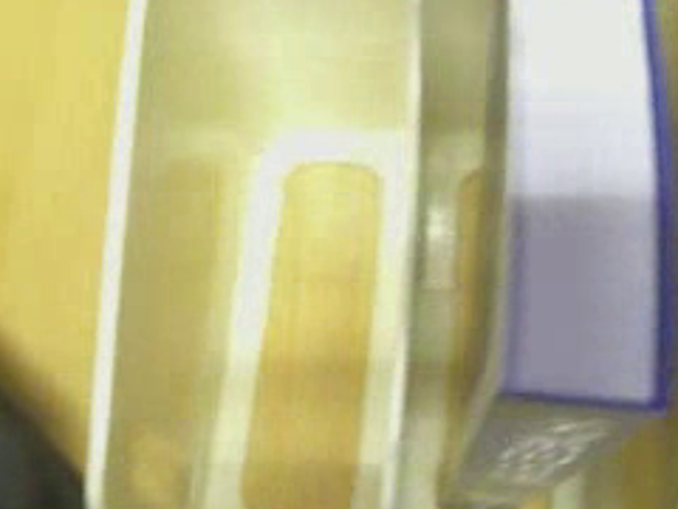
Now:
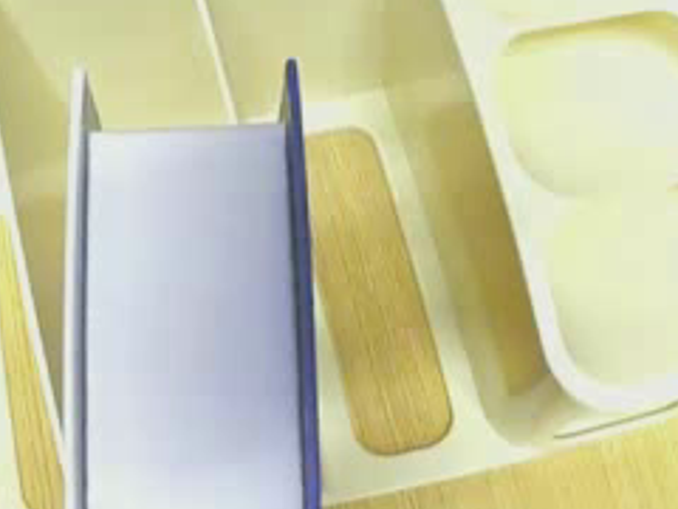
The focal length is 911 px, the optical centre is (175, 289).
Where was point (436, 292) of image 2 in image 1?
out of view
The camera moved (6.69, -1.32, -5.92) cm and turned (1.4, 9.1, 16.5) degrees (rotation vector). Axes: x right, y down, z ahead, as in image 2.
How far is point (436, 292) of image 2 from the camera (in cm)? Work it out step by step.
In image 1: out of view, so can't triangulate
Depth by eye ≈ 39.7 cm
